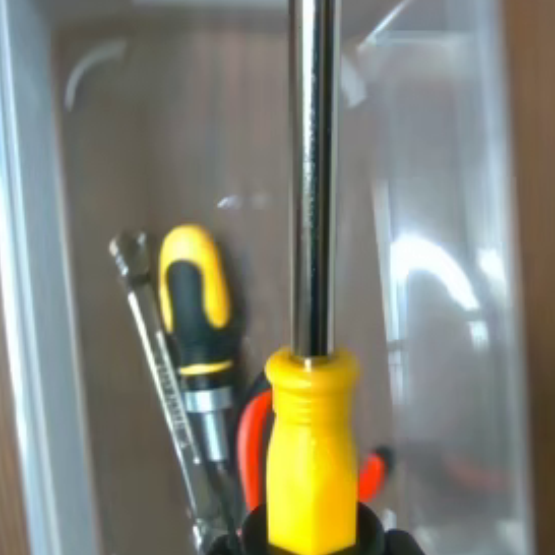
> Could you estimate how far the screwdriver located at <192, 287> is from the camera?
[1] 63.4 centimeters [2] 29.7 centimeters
[2]
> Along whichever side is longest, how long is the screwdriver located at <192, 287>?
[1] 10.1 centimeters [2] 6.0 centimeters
[1]
